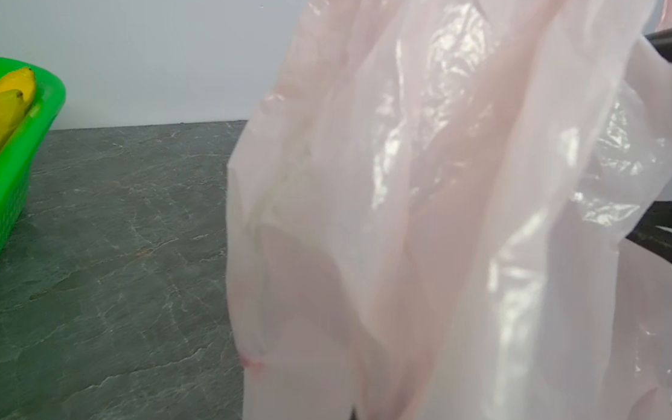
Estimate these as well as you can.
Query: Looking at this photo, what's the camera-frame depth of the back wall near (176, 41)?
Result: The back wall near (176, 41) sits about 0.495 metres away.
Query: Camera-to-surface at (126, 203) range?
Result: Somewhere near 0.392 metres.
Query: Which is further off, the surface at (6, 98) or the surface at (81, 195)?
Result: The surface at (81, 195) is the farther one.
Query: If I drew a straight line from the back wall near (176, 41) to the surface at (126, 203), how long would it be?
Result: Roughly 0.210 metres.
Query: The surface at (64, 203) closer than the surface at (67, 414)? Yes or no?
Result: no
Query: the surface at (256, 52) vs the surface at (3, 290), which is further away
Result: The surface at (256, 52) sits farther back.
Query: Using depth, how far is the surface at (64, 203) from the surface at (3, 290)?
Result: Around 0.091 metres.
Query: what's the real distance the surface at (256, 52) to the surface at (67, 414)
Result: That's roughly 0.419 metres.
